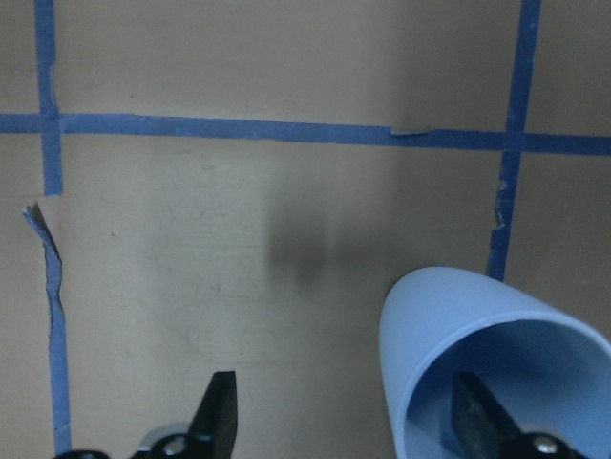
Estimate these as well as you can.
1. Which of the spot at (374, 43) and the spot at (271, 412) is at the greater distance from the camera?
spot at (271, 412)
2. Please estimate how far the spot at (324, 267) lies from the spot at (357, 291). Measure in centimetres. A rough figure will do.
2
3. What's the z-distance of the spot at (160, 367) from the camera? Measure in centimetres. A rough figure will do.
25
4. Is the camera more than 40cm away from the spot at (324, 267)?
nope
